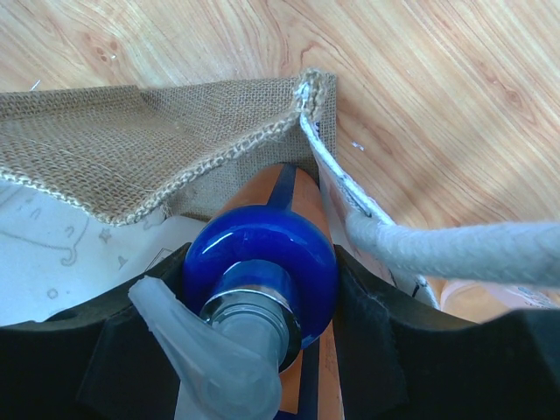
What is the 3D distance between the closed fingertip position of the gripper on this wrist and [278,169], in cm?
6.9

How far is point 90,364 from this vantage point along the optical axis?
61mm

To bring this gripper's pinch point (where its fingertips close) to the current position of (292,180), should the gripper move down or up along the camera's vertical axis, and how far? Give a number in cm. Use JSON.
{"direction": "up", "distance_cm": 3.3}

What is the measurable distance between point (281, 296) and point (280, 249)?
0.017 metres

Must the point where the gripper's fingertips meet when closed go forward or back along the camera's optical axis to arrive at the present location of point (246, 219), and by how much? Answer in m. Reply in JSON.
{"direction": "back", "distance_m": 0.043}

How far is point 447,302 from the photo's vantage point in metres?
0.254

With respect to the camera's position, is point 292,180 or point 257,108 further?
point 257,108

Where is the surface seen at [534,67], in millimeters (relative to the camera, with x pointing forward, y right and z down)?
(208, 158, -86)

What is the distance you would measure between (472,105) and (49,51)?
28.8 centimetres

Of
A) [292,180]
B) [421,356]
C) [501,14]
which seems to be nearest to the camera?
[421,356]

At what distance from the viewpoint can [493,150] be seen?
8.77 inches

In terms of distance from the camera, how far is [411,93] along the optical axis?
0.219 meters

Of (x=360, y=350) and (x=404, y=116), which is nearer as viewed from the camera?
(x=360, y=350)

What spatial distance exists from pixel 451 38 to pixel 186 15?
168mm

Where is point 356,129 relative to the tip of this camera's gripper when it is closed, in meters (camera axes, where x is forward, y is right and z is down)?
(0.079, 0.059, -0.072)

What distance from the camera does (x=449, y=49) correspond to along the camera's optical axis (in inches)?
8.26

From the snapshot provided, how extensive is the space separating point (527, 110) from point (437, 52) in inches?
2.71

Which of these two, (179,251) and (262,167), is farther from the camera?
(262,167)

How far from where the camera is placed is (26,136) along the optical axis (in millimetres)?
107

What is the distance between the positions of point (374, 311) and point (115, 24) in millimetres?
246

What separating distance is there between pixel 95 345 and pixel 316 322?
0.226ft

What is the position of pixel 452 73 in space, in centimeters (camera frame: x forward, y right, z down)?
(21.3, 11.1, -8.5)

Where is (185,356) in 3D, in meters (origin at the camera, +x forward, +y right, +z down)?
(0.070, -0.019, 0.031)

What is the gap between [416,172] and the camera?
0.232 meters

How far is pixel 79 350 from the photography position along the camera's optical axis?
0.058 m

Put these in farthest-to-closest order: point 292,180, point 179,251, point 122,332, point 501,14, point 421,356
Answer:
point 501,14 → point 292,180 → point 179,251 → point 122,332 → point 421,356

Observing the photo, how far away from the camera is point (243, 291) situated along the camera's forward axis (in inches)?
3.51
